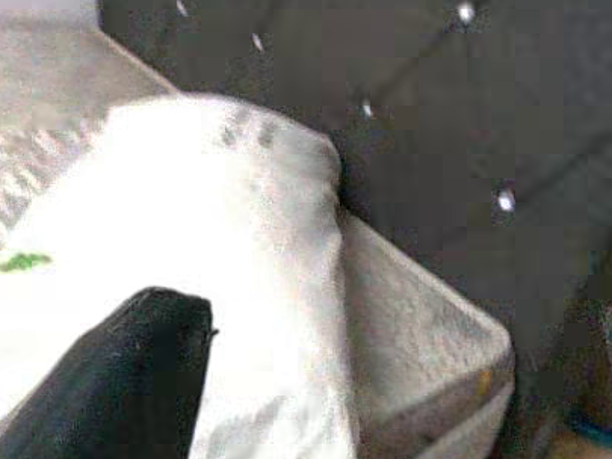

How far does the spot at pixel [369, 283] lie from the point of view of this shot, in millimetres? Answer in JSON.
{"result_mm": 769}
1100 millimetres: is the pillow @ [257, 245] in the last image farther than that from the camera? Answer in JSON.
{"result": false}
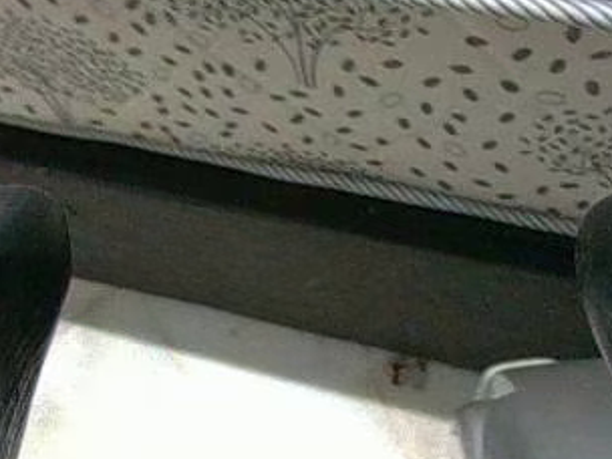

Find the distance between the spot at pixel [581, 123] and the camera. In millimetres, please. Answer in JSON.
{"result_mm": 317}
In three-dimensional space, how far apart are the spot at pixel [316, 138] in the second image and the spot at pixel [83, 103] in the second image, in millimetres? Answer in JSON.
{"result_mm": 134}
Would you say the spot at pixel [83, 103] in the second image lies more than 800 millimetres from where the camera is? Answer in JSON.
{"result": false}
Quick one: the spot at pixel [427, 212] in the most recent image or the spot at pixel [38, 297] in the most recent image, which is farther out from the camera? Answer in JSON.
{"result": "spot at pixel [427, 212] in the most recent image"}
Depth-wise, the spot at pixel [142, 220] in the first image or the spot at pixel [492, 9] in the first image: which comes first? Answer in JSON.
{"result": "spot at pixel [142, 220] in the first image"}
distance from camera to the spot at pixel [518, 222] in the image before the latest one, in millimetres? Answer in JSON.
{"result_mm": 695}
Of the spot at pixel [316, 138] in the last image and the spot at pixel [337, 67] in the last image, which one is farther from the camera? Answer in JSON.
{"result": "spot at pixel [316, 138] in the last image"}
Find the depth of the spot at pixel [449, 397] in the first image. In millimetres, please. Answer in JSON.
{"result_mm": 628}
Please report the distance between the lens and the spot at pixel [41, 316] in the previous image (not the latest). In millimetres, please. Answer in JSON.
{"result_mm": 479}
